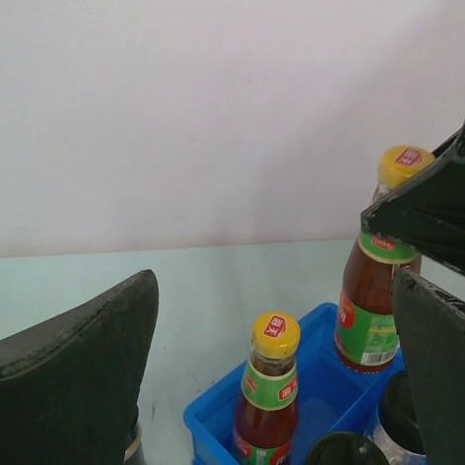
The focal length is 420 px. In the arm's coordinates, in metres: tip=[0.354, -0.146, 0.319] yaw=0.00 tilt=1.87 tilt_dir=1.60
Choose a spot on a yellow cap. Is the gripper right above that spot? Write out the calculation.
Yellow cap: pixel (403, 166)
Going straight down, the gripper lands: below the image
Gap right in the image ~ 0.070 m
Gap up in the image ~ 0.099 m
Image right, in the arm's axes = (cos(yaw), sin(yaw)) = (cos(0.00), sin(0.00)) = (1.000, 0.000)
Image up, in the arm's axes = (-sin(yaw), cos(yaw)) = (0.000, 1.000)
Move = gap right * image right + gap up * image up = 0.070 * (1.000, 0.000) + 0.099 * (0.000, 1.000) = (0.070, 0.099) m
Target = tip + move = (0.354, -0.146) + (0.070, 0.099) = (0.424, -0.047) m
Distance to move = sqrt(0.070**2 + 0.099**2) = 0.121 m
Lined up (within 0.02 m)? 0.121 >= 0.02, so no
